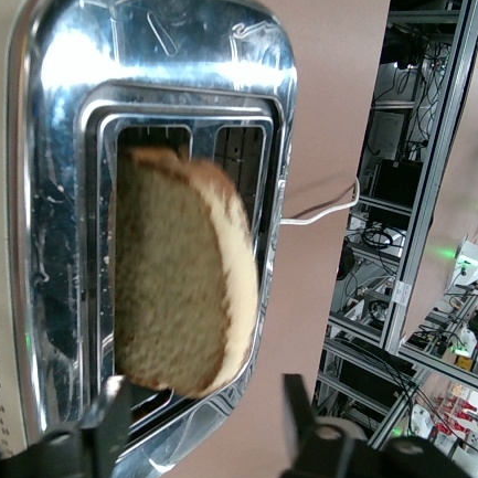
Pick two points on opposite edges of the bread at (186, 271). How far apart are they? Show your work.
Physical span ≈ 10.3 cm
Edge pixels: (186, 148), (186, 395)
Span in the image = 395 − 148 = 247 px
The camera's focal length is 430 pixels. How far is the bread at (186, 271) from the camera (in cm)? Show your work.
Distance = focal length × physical span ÷ span in the image = 430 × 10.3 ÷ 247 = 17.9 cm
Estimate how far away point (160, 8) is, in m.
0.15
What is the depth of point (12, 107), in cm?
12.6
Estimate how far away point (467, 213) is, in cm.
177.3
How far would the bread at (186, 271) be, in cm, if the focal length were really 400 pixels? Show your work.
Distance = focal length × physical span ÷ span in the image = 400 × 10.3 ÷ 247 = 16.7 cm
